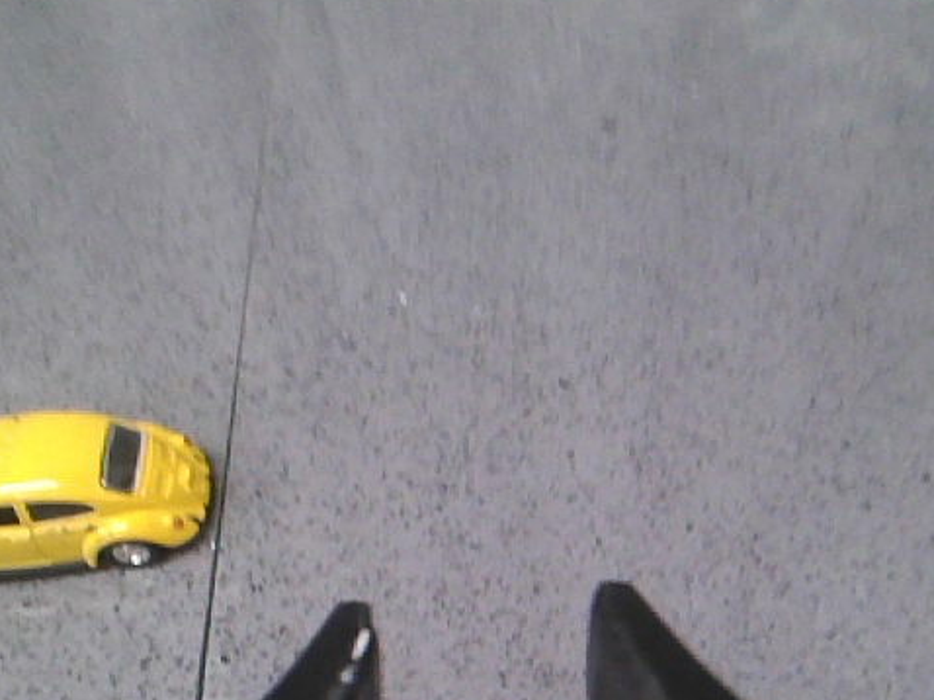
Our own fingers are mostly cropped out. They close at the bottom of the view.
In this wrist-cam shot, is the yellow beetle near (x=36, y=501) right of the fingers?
no
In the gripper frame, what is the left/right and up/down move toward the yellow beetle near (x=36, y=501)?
left: 13.6 cm, down: 5.9 cm
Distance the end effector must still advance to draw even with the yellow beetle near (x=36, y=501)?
16.3 cm
